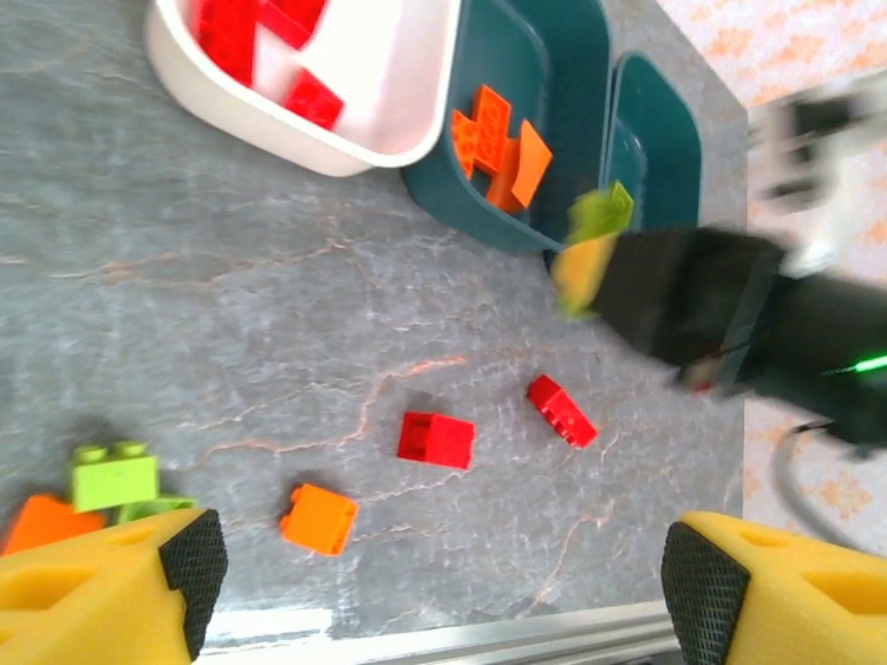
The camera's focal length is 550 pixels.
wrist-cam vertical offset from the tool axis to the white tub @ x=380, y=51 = up 8.4 cm
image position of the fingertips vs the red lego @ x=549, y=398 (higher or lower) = lower
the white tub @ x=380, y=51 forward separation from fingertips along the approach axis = 35.6 cm
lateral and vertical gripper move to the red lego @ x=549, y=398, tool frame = right 8.4 cm, then down 16.3 cm
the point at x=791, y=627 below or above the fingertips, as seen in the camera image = below
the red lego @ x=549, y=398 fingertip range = 35.1 cm
